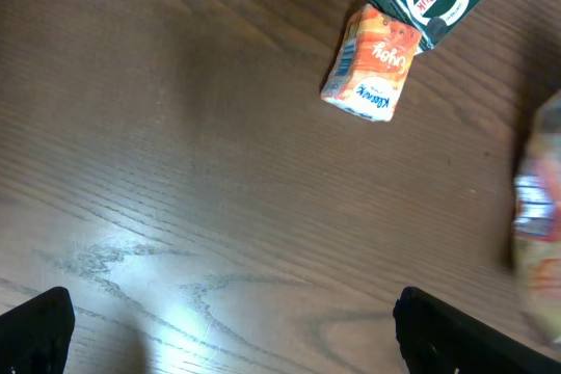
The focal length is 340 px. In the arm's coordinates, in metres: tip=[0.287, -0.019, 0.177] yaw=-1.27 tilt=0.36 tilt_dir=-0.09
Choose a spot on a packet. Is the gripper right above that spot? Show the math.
Packet: at (364, 87)
Going straight down, the gripper lands at: (196, 201)
Gap right in the picture: about 0.123 m
Gap up in the picture: about 0.091 m
Picture right, in the arm's axes = (cos(yaw), sin(yaw)) = (cos(-1.27), sin(-1.27)) = (0.296, -0.955)
Picture up, in the arm's axes = (-sin(yaw), cos(yaw)) = (0.955, 0.296)
Move = gap right * picture right + gap up * picture up = 0.123 * (0.296, -0.955) + 0.091 * (0.955, 0.296) = (0.123, -0.091) m
New position = tip + move = (0.287, -0.019) + (0.123, -0.091) = (0.410, -0.110) m
Length of the move = sqrt(0.123^2 + (-0.091)^2) = 0.153 m
Lined up (within 0.02 m)? 0.153 >= 0.02, so no
